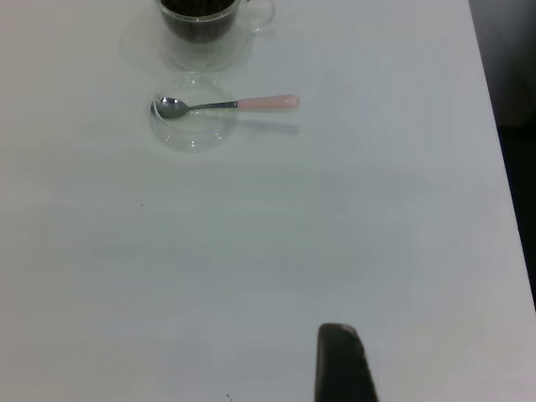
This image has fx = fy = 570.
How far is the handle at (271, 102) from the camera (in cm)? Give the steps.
Real size ≈ 5.9 cm
Endpoints: (238, 105), (298, 100)
Apparent size = √((298 - 238)² + (105 - 100)²) = 60 px
Depth = focal length · real size / apparent size = 570 · 5.9 / 60 = 56.0 cm
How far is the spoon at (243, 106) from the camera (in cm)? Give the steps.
Real size ≈ 13.9 cm
Endpoints: (156, 108), (298, 105)
Apparent size = √((298 - 156)² + (108 - 105)²) = 142 px
Depth = focal length · real size / apparent size = 570 · 13.9 / 142 = 55.8 cm
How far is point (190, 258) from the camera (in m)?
0.491
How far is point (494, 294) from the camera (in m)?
0.474
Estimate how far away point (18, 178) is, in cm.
52.7
